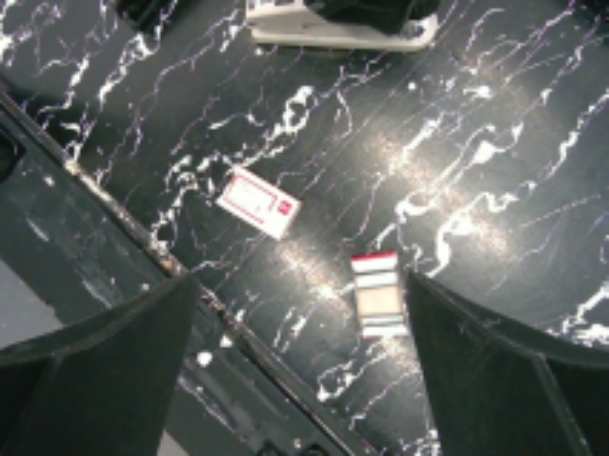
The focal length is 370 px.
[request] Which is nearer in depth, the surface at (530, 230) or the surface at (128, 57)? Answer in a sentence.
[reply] Of the surface at (530, 230) and the surface at (128, 57), the shallower in depth is the surface at (530, 230).
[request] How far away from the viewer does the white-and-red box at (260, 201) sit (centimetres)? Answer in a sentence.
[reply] The white-and-red box at (260, 201) is at a depth of 32.5 centimeters.
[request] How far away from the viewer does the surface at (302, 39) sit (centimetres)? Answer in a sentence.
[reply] The distance from the camera to the surface at (302, 39) is 31.4 centimeters.
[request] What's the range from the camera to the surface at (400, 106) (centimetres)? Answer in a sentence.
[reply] The surface at (400, 106) sits 31.0 centimeters from the camera.
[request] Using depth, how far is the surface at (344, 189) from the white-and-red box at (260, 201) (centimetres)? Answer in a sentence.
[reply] Going straight from the surface at (344, 189) to the white-and-red box at (260, 201) covers 7.4 centimeters.
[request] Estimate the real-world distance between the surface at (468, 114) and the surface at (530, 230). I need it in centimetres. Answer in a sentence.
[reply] The surface at (468, 114) and the surface at (530, 230) are 10.7 centimeters apart.
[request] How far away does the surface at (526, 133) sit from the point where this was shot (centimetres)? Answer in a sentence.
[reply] The camera sees the surface at (526, 133) at a depth of 29.5 centimeters.
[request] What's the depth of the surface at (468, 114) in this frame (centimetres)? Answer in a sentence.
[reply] Relative to the camera, the surface at (468, 114) sits at a depth of 30.1 centimeters.
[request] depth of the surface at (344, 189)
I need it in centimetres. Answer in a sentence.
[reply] The surface at (344, 189) is at a depth of 32.3 centimeters.
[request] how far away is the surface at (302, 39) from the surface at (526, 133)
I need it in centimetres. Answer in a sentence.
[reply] The 3D distance between the surface at (526, 133) and the surface at (302, 39) comes to 19.9 centimeters.
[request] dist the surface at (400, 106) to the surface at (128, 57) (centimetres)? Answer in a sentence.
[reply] Measured point to point, the surface at (400, 106) and the surface at (128, 57) are 25.8 centimeters apart.
